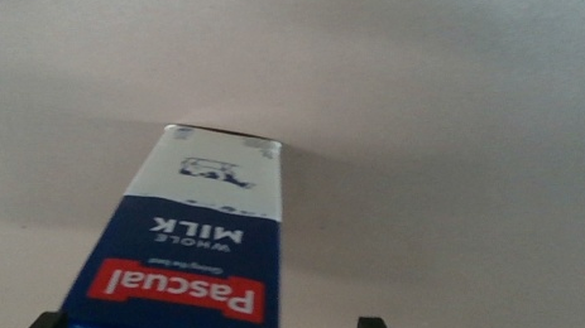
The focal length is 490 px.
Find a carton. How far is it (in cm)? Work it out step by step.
Pixel: (177, 285)
Opposite edges: (73, 288), (278, 293)
Span in pixels = √((278 - 73)² + (293 - 288)²) = 205 px
Physical span ≈ 7.0 cm
Distance from the camera = focal length × physical span / span in pixels = 490 × 7.0 / 205 = 16.7 cm
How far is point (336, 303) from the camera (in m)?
0.371
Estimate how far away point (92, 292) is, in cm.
16.0
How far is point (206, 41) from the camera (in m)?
0.300
